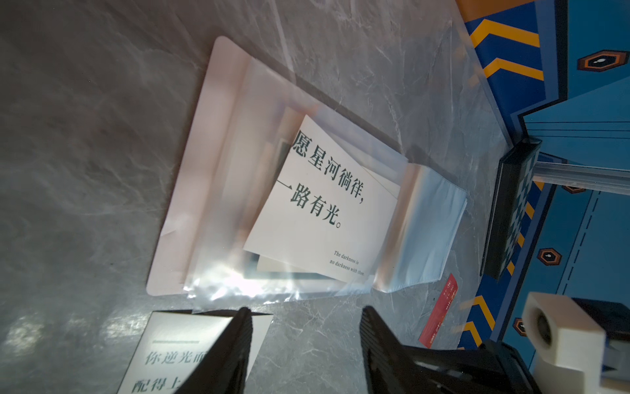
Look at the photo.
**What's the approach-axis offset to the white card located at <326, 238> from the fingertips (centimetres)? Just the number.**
8.4

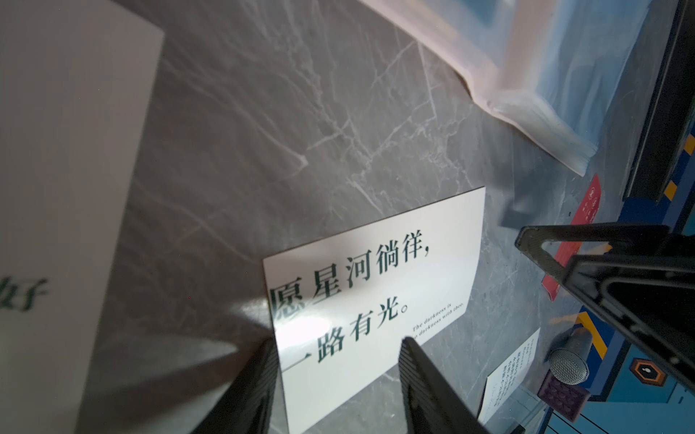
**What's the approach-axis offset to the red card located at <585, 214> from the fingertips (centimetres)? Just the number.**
21.2

